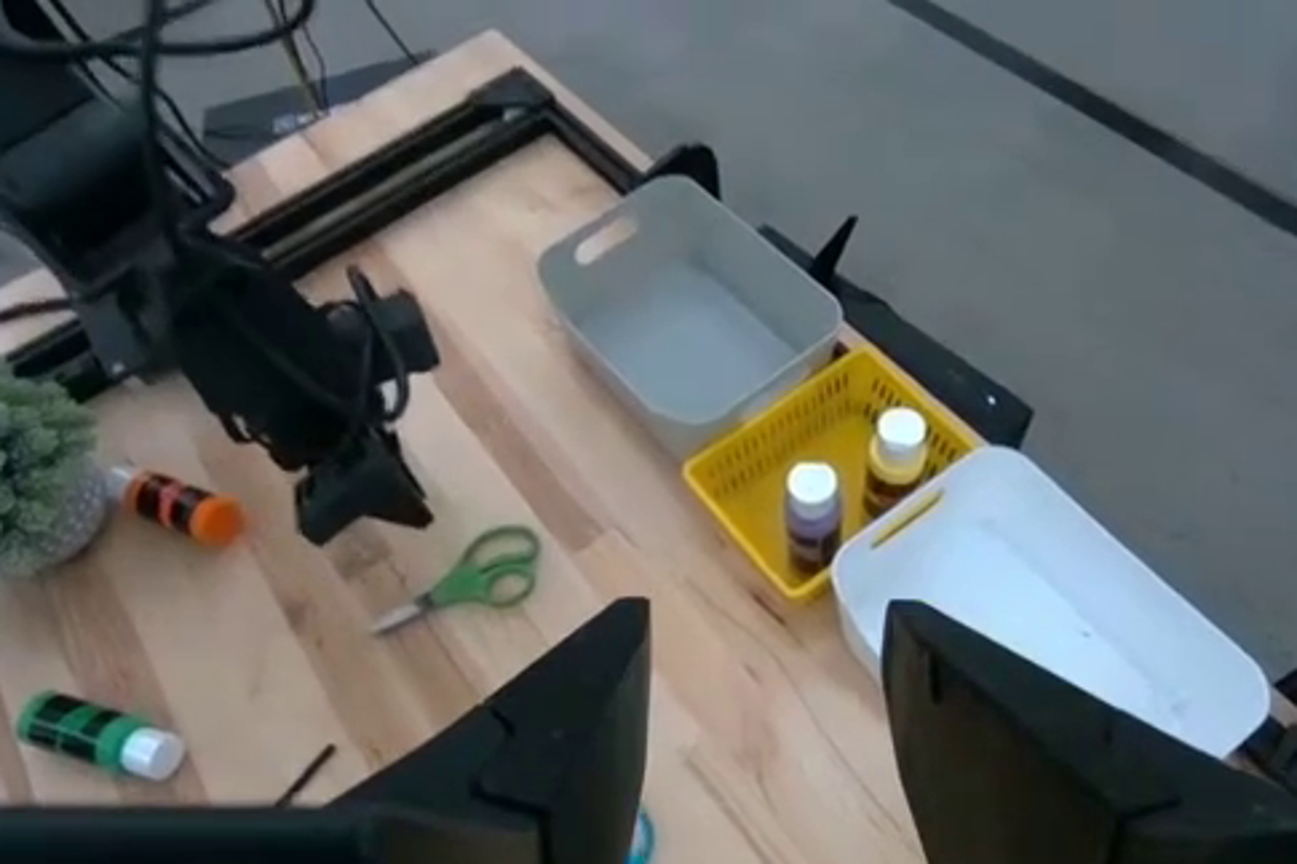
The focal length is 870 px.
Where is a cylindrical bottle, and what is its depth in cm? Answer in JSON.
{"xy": [73, 726], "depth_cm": 52.2}
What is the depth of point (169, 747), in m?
0.524
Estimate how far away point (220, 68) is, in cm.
222.4
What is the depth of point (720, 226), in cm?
63.9
